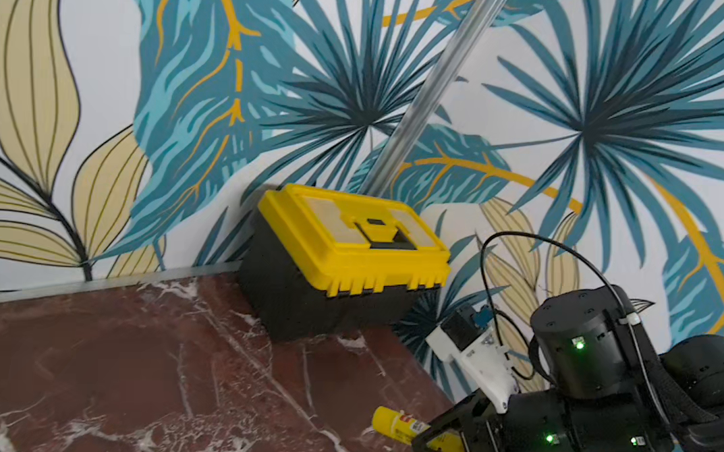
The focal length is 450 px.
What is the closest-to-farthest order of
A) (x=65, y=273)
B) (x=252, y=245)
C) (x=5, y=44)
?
1. (x=5, y=44)
2. (x=65, y=273)
3. (x=252, y=245)

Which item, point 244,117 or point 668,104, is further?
point 668,104

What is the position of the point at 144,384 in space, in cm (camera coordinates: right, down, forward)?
(-25.2, 17.2, 49.0)

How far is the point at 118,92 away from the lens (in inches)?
18.65

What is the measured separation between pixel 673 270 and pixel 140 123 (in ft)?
2.486

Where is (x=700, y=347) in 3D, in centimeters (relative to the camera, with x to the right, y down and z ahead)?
(26.1, 9.1, 36.0)

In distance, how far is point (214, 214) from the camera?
689 mm

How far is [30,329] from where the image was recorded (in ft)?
1.517

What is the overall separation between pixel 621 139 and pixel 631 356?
49.9cm

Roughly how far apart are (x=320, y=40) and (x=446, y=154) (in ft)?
1.152

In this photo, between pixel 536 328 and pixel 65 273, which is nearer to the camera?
pixel 536 328

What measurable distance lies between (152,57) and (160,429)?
0.369m

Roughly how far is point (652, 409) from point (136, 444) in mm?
465

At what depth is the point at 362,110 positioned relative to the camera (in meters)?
0.810

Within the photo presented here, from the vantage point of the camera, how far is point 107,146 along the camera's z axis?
0.498 meters

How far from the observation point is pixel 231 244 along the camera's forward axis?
0.768 metres

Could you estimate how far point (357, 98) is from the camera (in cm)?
77.7

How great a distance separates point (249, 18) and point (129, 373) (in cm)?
40.4

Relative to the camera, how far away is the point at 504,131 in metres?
0.840

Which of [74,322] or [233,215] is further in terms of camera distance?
[233,215]

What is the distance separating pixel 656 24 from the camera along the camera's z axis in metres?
0.722

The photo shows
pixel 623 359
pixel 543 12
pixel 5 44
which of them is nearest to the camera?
pixel 623 359

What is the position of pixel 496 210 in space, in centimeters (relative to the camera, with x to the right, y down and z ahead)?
(23.9, -2.0, 84.7)
